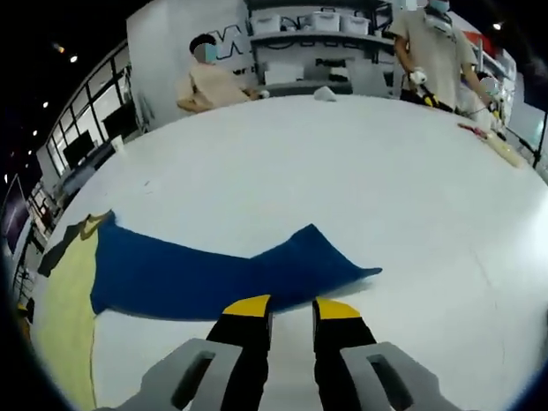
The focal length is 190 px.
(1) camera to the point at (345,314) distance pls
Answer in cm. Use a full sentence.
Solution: The z-distance from the camera to the point at (345,314) is 7.9 centimeters.
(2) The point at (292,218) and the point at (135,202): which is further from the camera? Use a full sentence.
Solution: Checking the point at (292,218) against the point at (135,202), the farther from the camera turns out to be the point at (135,202).
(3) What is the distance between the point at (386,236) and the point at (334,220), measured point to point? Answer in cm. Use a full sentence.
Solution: The distance separating the point at (386,236) and the point at (334,220) is roughly 8.0 centimeters.
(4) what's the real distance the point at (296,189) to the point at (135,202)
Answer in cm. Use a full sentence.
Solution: The segment joining the point at (296,189) and the point at (135,202) has a length of 39.3 centimeters.
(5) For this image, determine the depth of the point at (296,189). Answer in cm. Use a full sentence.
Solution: The camera is separated from the point at (296,189) by 32.7 centimeters.
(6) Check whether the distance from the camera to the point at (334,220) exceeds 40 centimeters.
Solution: no
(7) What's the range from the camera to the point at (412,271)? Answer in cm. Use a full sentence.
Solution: From the viewpoint of this photo, the point at (412,271) is 17.7 centimeters away.
